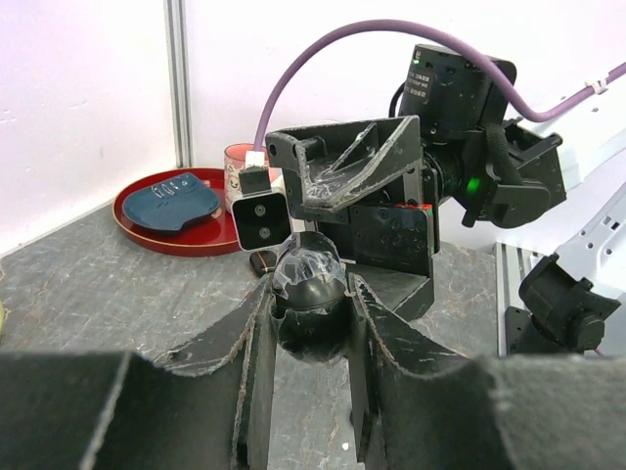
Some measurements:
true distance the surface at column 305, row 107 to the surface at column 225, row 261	36.0 cm
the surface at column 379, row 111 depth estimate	72.1 cm
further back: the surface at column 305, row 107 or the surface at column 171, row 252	The surface at column 305, row 107
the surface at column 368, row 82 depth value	70.4 cm
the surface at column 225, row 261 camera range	61.1 cm
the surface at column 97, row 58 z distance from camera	65.4 cm
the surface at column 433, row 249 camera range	22.2 cm
